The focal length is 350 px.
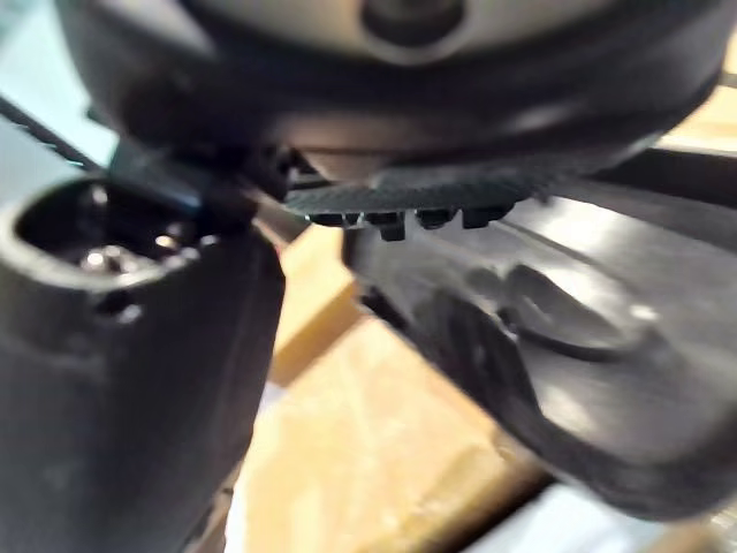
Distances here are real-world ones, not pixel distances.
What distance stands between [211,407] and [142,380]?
14 millimetres

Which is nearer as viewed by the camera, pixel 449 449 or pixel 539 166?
pixel 539 166

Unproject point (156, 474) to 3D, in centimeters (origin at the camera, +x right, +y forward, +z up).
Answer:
(-3.3, 5.2, -2.8)

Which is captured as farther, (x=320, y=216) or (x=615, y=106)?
(x=320, y=216)

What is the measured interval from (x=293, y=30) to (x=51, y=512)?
2.67 inches

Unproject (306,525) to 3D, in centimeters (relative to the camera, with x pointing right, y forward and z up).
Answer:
(-3.8, 18.8, -12.9)

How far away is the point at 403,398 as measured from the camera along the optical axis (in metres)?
0.188

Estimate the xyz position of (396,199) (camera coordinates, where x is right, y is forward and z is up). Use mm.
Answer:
(4, 76, 19)

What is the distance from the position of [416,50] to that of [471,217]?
0.181ft

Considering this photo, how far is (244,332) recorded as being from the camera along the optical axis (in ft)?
0.201

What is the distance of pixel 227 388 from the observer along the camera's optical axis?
6.1cm

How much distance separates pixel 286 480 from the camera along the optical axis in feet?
0.692

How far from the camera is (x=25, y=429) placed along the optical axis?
0.043m

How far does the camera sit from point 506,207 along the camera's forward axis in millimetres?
87

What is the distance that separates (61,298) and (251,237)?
2.6 centimetres

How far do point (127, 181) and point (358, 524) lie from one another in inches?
7.06

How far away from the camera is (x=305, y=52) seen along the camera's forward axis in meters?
0.043

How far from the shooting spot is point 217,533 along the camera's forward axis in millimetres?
72

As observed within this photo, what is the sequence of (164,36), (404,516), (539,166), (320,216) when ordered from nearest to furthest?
(164,36) → (539,166) → (320,216) → (404,516)

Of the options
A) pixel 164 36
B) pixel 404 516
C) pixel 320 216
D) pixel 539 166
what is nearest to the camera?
pixel 164 36

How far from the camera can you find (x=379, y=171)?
0.061 meters

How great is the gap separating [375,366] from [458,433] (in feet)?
0.201
